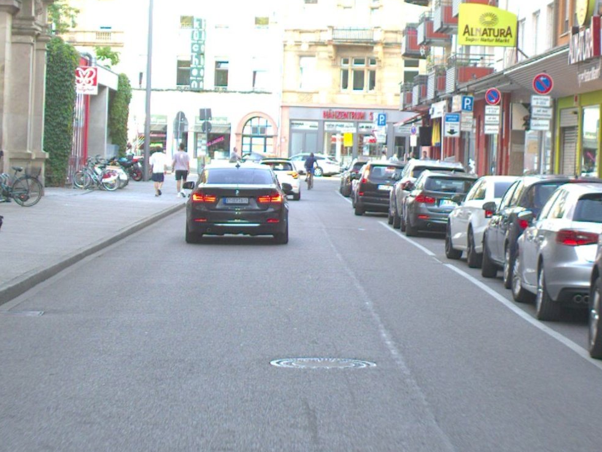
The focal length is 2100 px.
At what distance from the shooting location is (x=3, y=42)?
2145 inches

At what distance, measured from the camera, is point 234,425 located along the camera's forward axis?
1209 cm

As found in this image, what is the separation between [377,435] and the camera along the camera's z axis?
38.4 feet

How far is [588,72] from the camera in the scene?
48.7 m

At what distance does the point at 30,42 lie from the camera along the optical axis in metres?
55.5

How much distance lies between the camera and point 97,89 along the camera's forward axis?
7753 centimetres

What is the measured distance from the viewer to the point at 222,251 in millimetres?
33133

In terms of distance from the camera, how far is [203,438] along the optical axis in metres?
11.5

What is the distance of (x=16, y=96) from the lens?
54.5 m
